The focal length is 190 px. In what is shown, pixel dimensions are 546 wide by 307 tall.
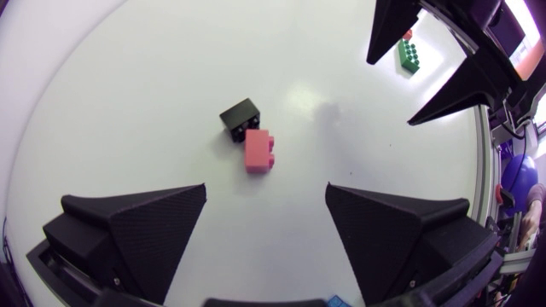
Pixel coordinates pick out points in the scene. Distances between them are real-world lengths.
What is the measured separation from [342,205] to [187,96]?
0.190 m

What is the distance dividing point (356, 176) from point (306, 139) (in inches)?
2.58

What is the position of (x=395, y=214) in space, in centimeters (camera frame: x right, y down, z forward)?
(4.4, 2.5, 5.0)

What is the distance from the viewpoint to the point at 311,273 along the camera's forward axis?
14.7cm

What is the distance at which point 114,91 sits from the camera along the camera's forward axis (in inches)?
8.13

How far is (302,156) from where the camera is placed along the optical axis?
0.612ft

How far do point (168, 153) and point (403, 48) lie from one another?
15.09 inches

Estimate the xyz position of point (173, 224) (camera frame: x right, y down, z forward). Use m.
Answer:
(-0.039, 0.037, 0.072)

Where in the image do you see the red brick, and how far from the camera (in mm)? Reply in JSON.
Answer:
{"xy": [258, 151], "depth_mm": 155}

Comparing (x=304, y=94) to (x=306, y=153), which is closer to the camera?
(x=306, y=153)

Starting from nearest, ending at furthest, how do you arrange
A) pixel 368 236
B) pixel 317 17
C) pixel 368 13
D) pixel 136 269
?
pixel 136 269, pixel 368 236, pixel 317 17, pixel 368 13

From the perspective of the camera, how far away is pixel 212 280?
0.141 meters

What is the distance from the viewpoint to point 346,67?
0.757 feet

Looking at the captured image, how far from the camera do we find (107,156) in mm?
176

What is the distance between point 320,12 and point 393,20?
191 mm

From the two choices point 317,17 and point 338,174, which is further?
point 317,17

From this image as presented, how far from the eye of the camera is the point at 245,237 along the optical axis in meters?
0.158

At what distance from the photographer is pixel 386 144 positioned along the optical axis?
195 mm
